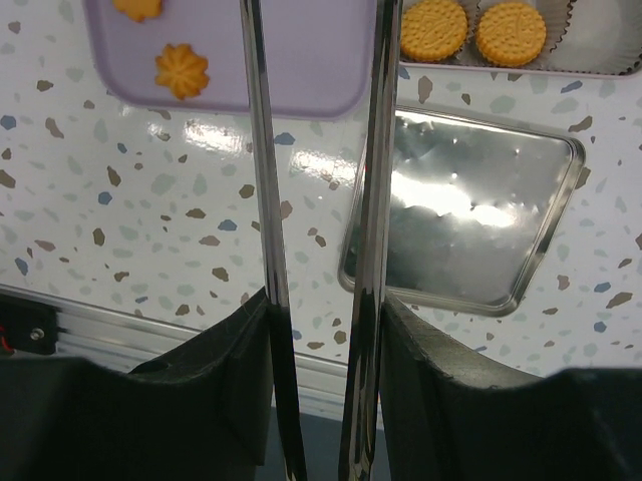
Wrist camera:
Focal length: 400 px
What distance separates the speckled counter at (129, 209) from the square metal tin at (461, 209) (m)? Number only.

0.318

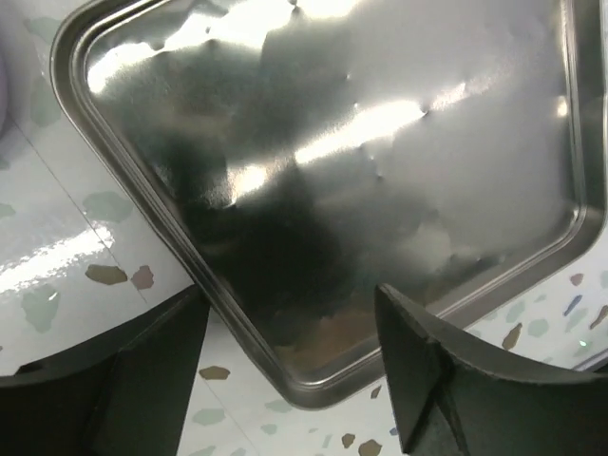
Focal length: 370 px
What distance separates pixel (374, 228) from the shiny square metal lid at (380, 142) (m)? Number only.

0.038

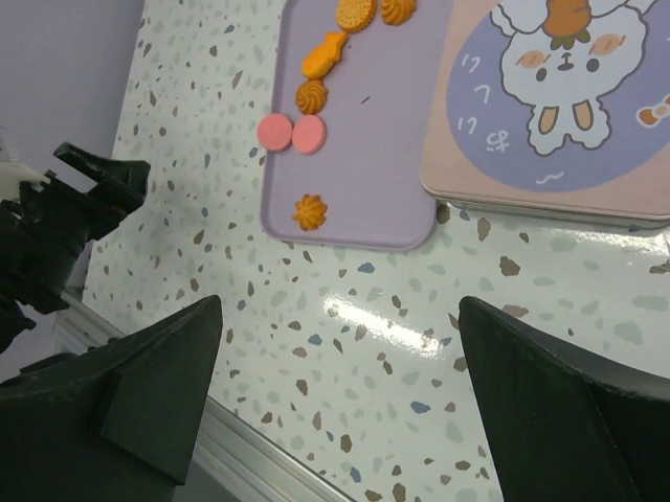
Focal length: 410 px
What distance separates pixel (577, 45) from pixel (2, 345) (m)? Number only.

0.555

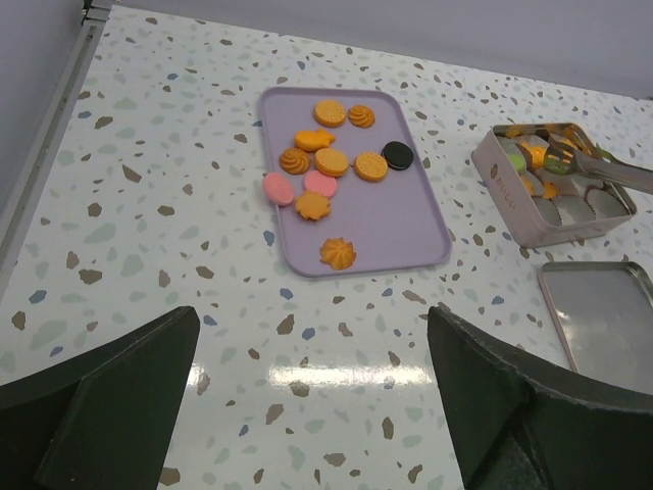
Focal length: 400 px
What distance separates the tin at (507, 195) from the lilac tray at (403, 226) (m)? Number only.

0.165

